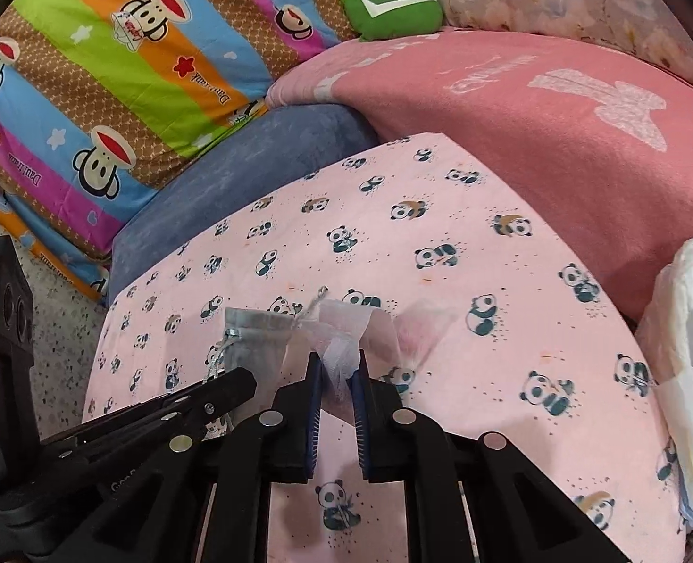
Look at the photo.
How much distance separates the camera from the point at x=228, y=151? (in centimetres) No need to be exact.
I'd say 69 cm.
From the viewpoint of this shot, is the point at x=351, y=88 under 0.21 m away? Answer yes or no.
no
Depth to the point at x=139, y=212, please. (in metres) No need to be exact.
It's about 0.70 m away.
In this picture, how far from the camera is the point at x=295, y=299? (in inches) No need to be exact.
About 10 in.
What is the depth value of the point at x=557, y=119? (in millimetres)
The camera is 227 mm from the point at x=557, y=119.
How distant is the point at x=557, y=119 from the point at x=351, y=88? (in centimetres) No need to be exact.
That's roughly 42 cm.
